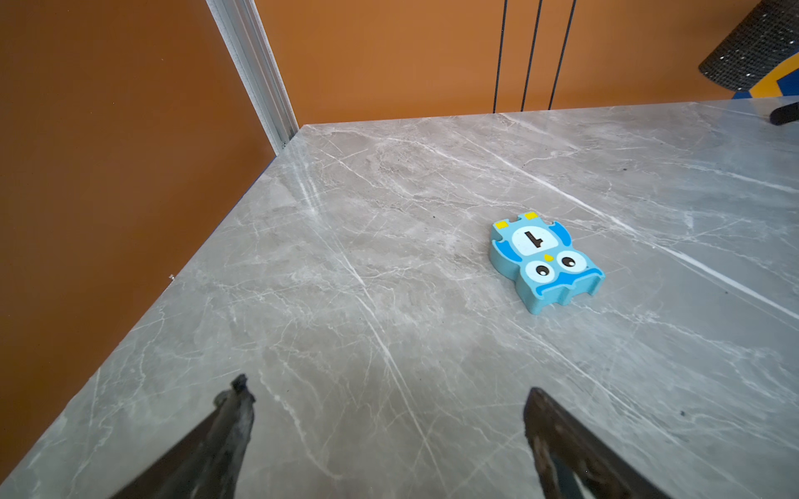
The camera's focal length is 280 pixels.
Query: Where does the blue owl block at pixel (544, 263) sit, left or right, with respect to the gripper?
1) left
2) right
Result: 2) right
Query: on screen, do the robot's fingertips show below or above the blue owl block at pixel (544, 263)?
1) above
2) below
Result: 2) below
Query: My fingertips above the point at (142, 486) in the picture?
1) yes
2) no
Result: 1) yes
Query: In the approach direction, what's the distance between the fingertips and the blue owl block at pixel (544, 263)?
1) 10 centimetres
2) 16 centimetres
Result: 1) 10 centimetres
